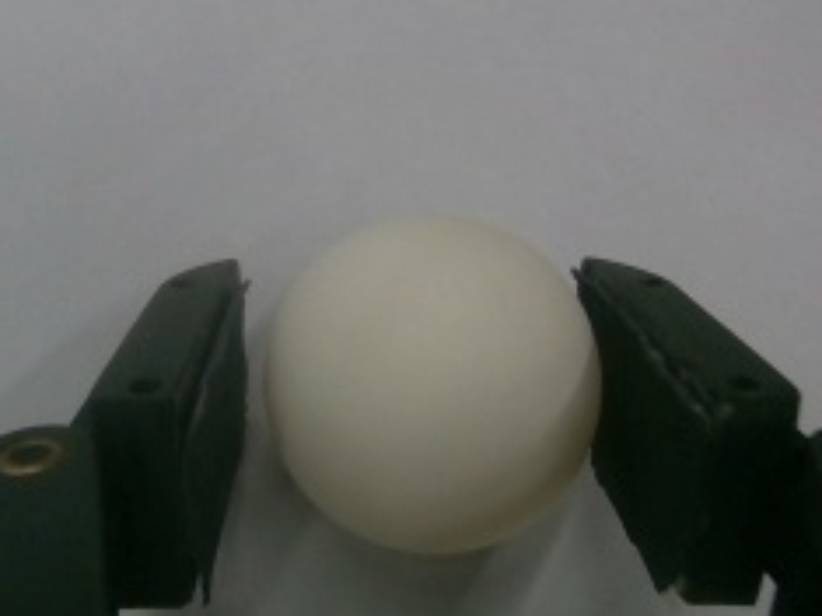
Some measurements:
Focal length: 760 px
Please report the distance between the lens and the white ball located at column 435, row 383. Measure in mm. Estimated at 69 mm.
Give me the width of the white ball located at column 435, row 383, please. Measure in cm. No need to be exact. About 4 cm, judging by the image.
